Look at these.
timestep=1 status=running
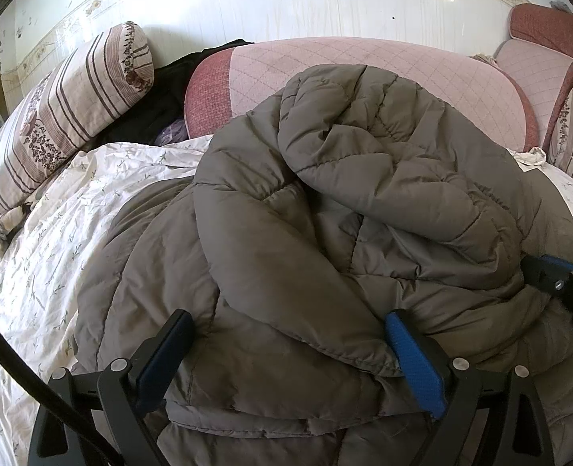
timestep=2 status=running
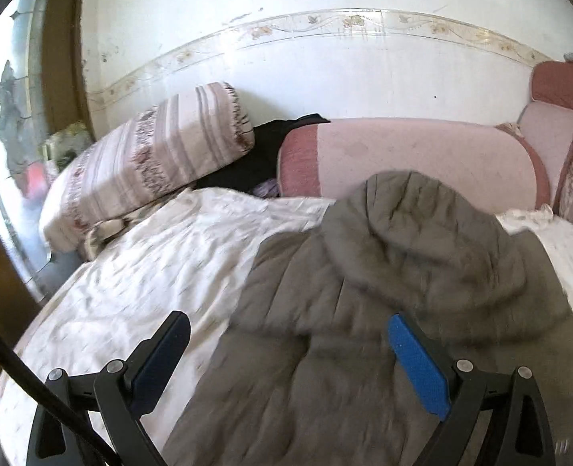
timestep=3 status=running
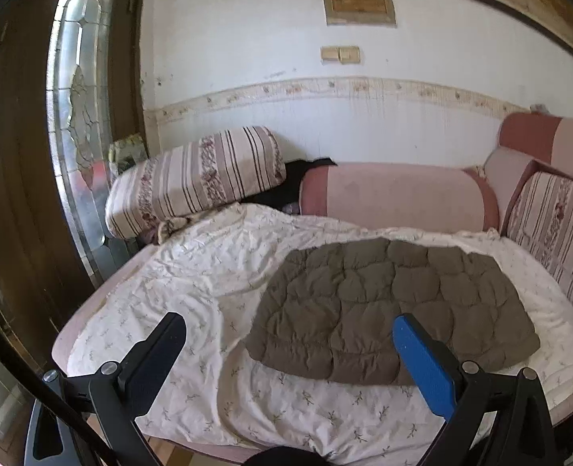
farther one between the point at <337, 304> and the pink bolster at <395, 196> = pink bolster at <395, 196>
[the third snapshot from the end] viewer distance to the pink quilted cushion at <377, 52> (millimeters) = 331
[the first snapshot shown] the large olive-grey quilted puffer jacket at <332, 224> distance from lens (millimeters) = 125
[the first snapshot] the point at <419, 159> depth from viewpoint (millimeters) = 126
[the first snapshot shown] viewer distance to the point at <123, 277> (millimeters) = 127
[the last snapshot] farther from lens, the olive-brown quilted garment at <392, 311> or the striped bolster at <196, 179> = striped bolster
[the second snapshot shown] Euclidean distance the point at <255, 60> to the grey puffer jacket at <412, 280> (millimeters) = 826
